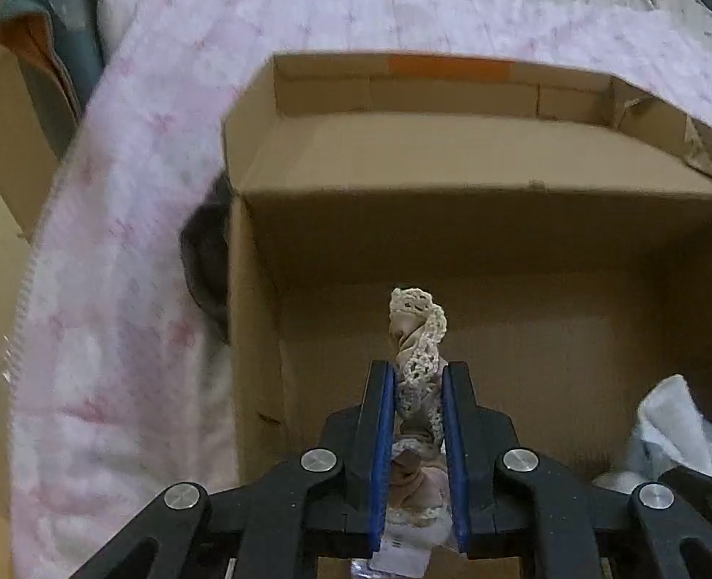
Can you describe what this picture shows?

A black gripper with blue-edged fingers holds a bunched piece of beige, lacy fabric over an open cardboard box on a pink and white cloth.

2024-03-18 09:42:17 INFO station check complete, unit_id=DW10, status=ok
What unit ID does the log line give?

The unit ID is DW10.

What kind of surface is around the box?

It's a pale pink and white patterned cloth.

How far is the point at pixel <205, 256> from where the picture was taken?

~275 mm.

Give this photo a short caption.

Gripper holding lacy fabric over a cardboard box

is the spot at <261, 286> nearer to camera compared to the spot at <120, 163>
Yes or no?

Yes.

Measure how far the point at pixel <495, 169> and the point at pixel <205, 256> are from each other.

~185 mm.

How far is the point at pixel <495, 169> from me, looking through this camera?

~186 mm.

